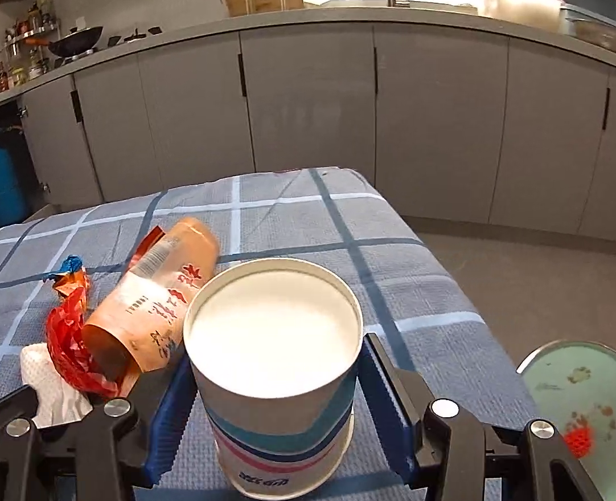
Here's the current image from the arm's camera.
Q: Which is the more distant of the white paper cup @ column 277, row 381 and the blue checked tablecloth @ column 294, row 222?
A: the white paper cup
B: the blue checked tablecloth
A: B
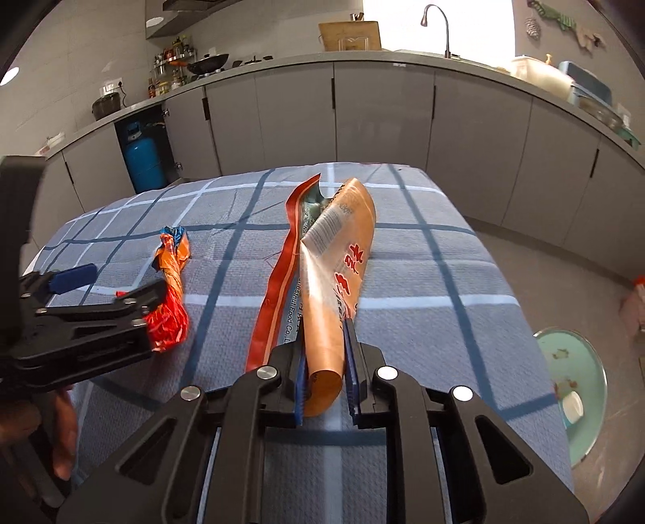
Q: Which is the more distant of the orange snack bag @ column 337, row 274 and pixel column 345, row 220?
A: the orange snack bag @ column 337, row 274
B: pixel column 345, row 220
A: B
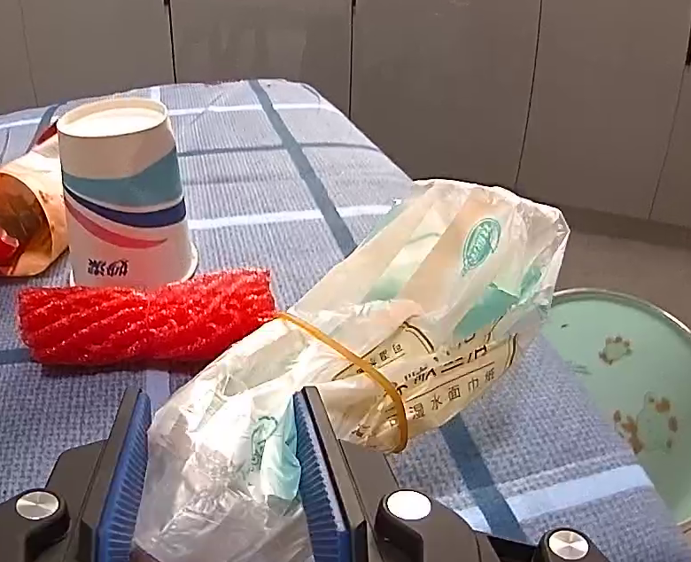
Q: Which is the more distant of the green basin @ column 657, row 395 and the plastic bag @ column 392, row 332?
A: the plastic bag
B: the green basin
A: B
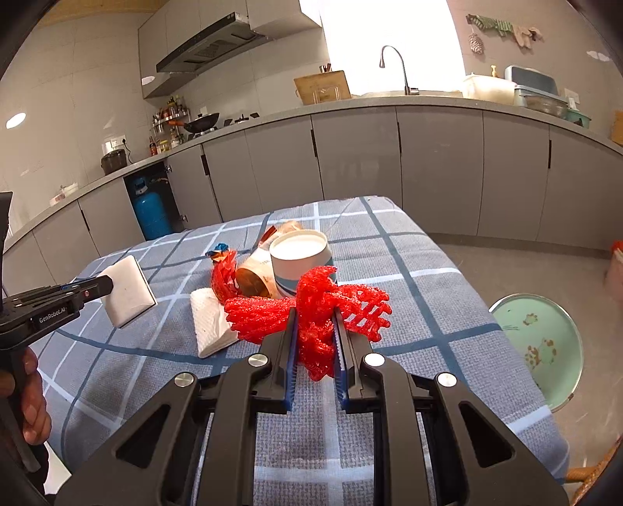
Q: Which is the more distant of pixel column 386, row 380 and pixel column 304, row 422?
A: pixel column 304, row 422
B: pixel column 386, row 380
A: A
